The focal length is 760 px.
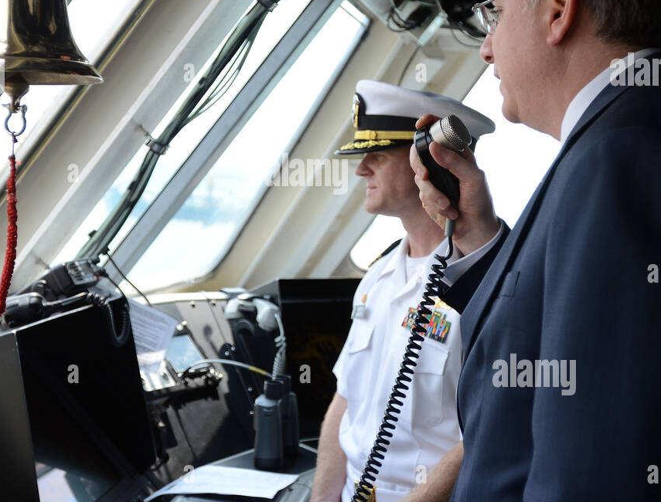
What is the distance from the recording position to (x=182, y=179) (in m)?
3.51

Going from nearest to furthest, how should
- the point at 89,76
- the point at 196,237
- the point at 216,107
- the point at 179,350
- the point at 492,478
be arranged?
1. the point at 492,478
2. the point at 89,76
3. the point at 179,350
4. the point at 216,107
5. the point at 196,237

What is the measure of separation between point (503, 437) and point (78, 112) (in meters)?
1.99

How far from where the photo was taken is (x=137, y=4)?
2503 millimetres

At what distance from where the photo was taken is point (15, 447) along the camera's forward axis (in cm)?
158

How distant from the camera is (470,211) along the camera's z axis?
1.64 m

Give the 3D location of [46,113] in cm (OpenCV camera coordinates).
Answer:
(-94, -46, 247)

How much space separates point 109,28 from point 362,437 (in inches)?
61.2

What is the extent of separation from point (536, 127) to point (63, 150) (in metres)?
1.83

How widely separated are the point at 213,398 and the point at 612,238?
2128 millimetres

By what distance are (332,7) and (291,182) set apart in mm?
1198

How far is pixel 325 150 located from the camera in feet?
14.7

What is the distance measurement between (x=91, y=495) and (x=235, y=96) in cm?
214

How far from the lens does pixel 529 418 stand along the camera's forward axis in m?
1.04

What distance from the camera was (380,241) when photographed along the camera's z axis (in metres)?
5.87

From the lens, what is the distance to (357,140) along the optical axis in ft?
7.74

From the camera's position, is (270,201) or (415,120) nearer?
(415,120)

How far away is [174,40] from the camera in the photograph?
256 centimetres

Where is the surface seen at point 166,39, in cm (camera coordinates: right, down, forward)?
(-56, -73, 256)

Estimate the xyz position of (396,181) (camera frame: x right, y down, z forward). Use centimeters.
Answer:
(19, -20, 221)

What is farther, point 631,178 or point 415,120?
point 415,120

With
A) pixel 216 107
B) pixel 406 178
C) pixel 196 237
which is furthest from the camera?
pixel 196 237

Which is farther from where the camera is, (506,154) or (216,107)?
(506,154)
